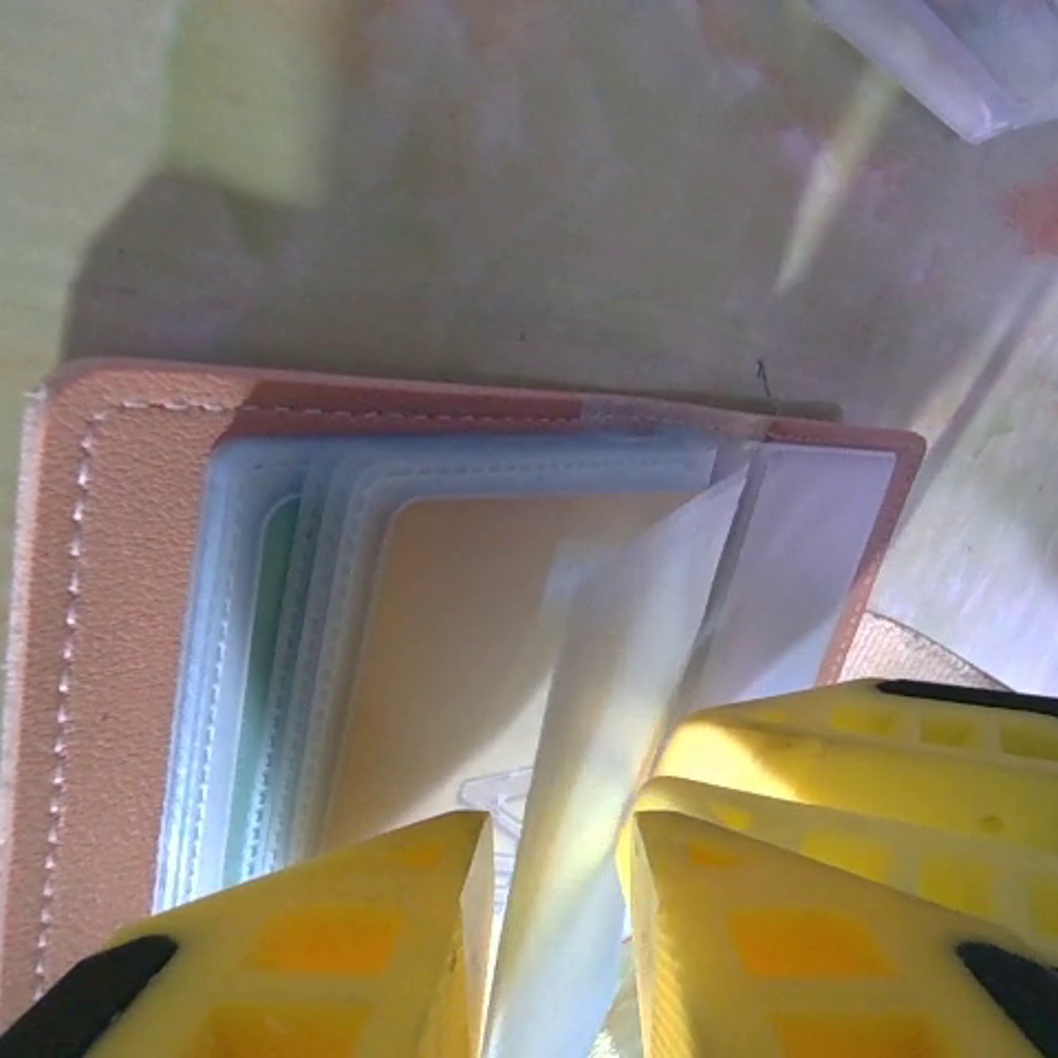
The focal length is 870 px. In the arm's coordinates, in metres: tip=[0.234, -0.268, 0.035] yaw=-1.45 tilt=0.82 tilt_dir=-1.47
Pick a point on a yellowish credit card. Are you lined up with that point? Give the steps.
Yellowish credit card: pixel (463, 640)
Where the gripper would land if lowered straight down: (487, 744)
Error right in the picture ~ -0.003 m
Error up in the picture ~ 0.017 m
Picture right, in the arm's axes = (cos(yaw), sin(yaw)) = (cos(-1.45), sin(-1.45)) = (0.121, -0.993)
Picture up, in the arm's axes = (-sin(yaw), cos(yaw)) = (0.993, 0.121)
Move = error right * picture right + error up * picture up = -0.003 * (0.121, -0.993) + 0.017 * (0.993, 0.121) = (0.017, 0.005) m
Target = tip + move = (0.234, -0.268) + (0.017, 0.005) = (0.251, -0.263) m
Distance to move = sqrt(0.017**2 + 0.005**2) = 0.018 m
Lined up (within 0.02 m)? 0.018 < 0.02, so yes
